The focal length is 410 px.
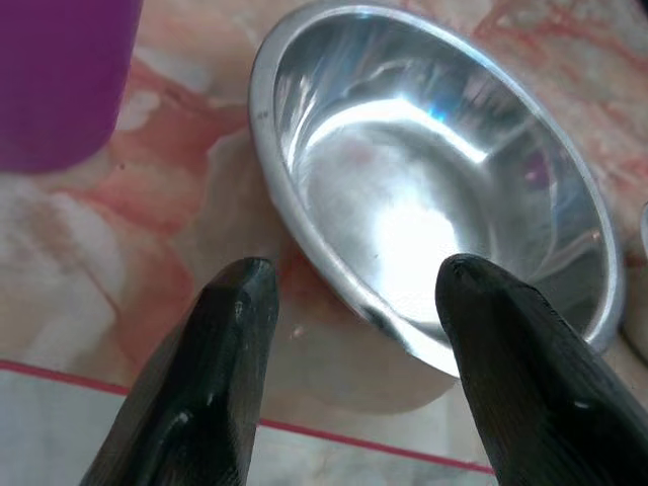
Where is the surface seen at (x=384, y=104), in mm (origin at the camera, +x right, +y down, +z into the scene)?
(28, -70, 207)

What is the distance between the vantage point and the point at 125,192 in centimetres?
14.6

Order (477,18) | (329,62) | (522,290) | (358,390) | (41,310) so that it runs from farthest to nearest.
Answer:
(477,18) > (329,62) > (358,390) > (41,310) > (522,290)

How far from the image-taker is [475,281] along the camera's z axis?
0.282ft

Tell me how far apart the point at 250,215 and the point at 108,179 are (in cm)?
5.2

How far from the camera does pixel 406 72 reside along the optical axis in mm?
200

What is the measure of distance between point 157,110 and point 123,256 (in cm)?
6.7

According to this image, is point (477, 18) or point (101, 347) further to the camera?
point (477, 18)

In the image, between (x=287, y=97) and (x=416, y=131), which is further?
(x=416, y=131)

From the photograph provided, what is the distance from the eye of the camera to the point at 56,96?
0.348 feet

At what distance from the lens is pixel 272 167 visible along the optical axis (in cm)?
12.7

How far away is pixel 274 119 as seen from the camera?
5.39 inches

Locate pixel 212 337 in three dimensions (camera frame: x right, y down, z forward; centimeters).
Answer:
(-1.8, 1.5, 6.4)

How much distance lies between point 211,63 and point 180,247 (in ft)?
0.32

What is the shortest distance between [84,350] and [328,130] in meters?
0.13

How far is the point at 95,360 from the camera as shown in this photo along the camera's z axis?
11.9 cm

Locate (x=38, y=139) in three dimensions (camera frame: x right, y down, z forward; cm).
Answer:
(-8.4, -3.0, 11.8)

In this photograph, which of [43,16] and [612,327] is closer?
[43,16]

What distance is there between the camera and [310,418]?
0.451ft

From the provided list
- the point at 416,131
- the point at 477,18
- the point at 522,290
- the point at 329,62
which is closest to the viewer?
the point at 522,290

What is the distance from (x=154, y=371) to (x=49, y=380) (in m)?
0.07

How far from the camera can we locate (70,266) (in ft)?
0.42
